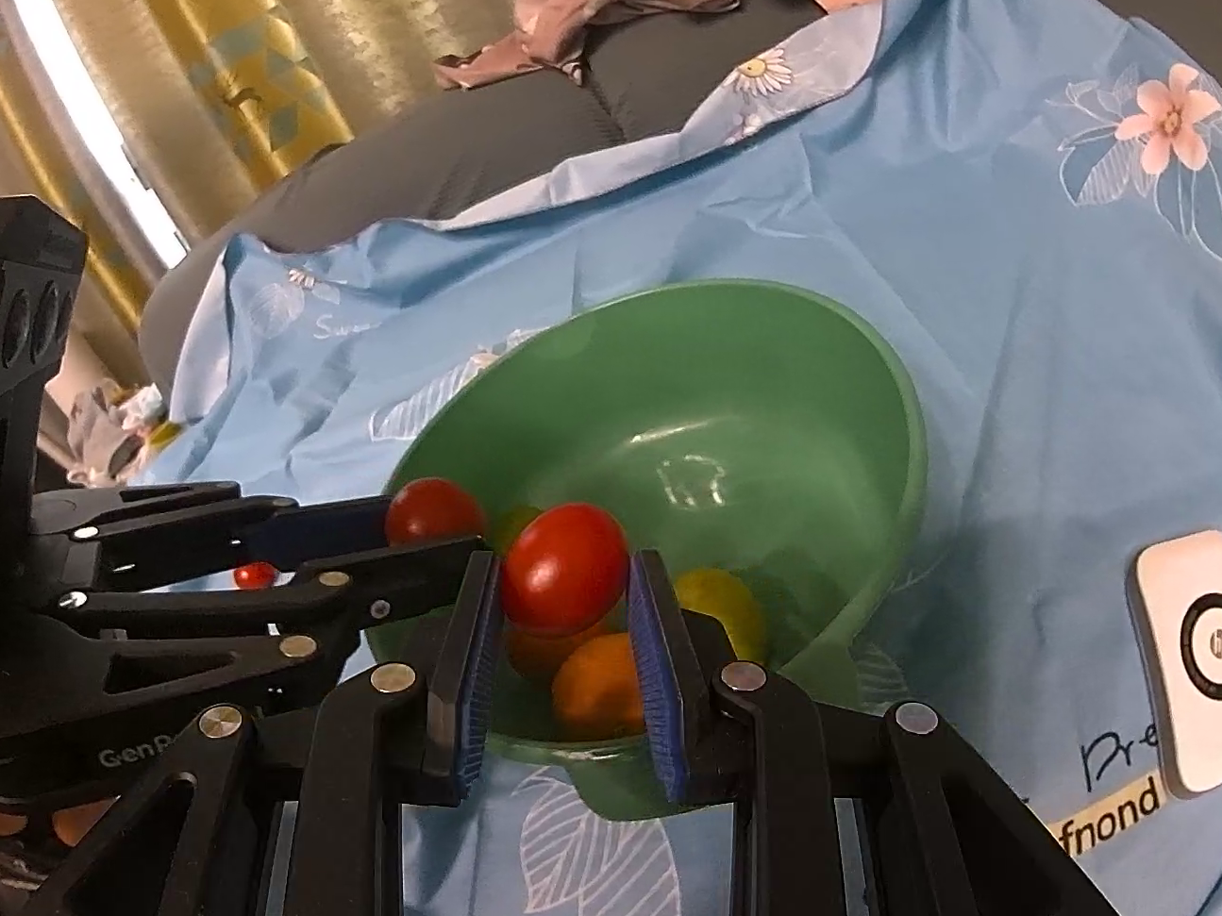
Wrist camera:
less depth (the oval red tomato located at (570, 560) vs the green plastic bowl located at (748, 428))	oval red tomato
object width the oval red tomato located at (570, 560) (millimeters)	25
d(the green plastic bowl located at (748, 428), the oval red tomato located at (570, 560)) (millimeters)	174
